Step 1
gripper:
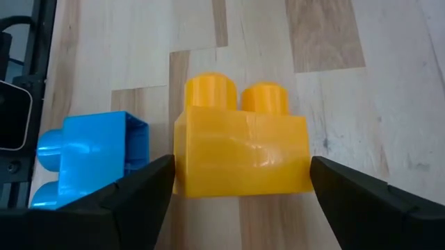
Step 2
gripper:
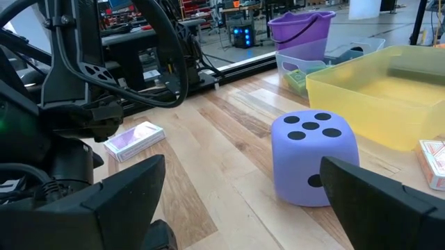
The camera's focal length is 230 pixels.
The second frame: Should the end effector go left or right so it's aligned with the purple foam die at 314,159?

right

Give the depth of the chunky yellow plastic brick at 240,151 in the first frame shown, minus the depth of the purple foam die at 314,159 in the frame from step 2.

-4.0 inches

